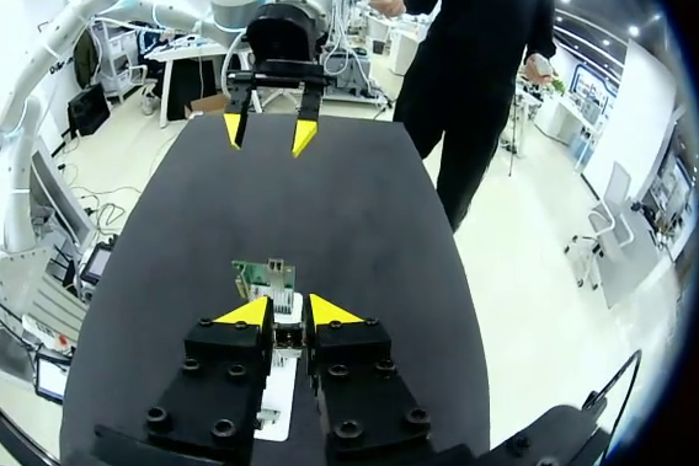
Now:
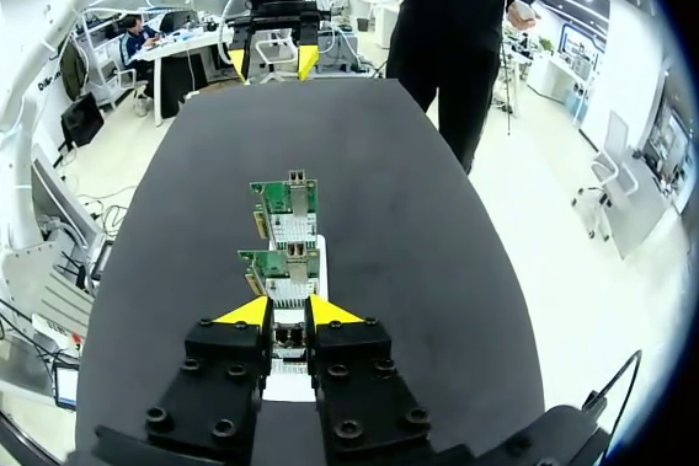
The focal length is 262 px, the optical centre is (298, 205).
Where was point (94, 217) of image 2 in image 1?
[88, 212]
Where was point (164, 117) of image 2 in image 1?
[169, 119]
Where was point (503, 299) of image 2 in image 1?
[468, 369]
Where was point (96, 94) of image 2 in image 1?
[106, 84]
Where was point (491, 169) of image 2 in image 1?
[488, 210]
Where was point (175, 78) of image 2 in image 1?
[184, 81]
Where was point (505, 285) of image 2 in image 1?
[472, 356]
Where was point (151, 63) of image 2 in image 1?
[163, 64]
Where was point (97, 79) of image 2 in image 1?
[108, 70]
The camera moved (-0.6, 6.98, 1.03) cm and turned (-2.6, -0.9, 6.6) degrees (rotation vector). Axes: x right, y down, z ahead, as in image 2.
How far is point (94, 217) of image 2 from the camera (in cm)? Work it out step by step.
In image 1: (88, 212)
Lens distortion: too large to triangulate
Depth by eye: about 149.8 cm
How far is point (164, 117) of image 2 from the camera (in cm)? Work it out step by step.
In image 1: (169, 119)
Lens distortion: too large to triangulate
Depth by eye: about 230.1 cm
